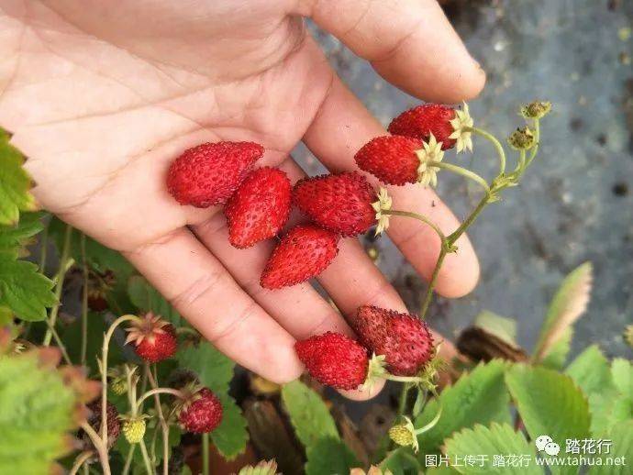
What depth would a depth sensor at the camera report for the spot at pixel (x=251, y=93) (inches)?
~11.8 inches
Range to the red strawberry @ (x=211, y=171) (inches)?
~11.2 inches
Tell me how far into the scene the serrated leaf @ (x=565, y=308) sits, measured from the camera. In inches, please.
~12.2 inches
